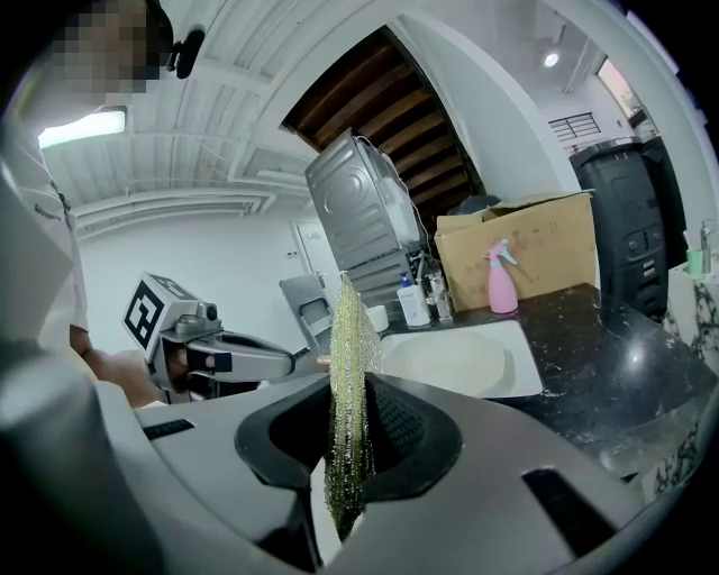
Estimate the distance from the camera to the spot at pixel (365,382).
8.9 cm

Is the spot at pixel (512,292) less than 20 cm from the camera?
No

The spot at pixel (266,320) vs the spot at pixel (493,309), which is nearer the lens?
The spot at pixel (493,309)

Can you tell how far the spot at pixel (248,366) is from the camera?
12.3 cm

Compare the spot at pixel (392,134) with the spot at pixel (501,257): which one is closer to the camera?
The spot at pixel (501,257)

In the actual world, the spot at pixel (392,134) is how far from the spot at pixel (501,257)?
181.4 cm

